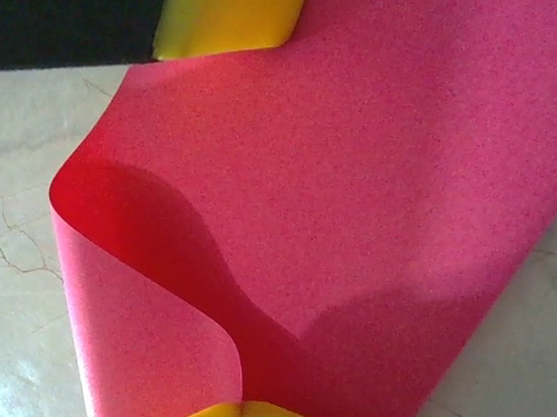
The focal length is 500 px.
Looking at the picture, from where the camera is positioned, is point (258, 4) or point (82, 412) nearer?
point (258, 4)

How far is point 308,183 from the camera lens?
0.094 metres

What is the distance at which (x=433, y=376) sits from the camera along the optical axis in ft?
0.275

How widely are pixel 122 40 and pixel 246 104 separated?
0.121ft

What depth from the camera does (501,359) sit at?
82 millimetres

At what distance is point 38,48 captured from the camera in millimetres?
63

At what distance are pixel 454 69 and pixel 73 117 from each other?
9.4cm

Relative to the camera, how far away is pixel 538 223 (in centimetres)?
8.0

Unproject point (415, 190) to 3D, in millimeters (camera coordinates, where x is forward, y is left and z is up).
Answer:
(86, -23, 3)

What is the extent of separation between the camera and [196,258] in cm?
10.3

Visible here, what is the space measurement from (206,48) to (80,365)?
0.281ft

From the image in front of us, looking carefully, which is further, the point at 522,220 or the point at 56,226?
the point at 56,226

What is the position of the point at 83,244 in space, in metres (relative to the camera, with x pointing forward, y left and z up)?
(0.118, 0.048, -0.009)

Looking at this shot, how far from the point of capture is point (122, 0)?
65 millimetres

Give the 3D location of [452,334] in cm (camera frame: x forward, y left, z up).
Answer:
(8.3, -2.8, -2.1)

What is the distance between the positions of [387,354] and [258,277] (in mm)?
27

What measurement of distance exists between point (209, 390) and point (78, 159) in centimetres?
6.5

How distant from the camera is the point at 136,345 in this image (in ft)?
0.352

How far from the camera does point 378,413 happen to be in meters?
0.086

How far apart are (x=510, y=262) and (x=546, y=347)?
0.047 ft
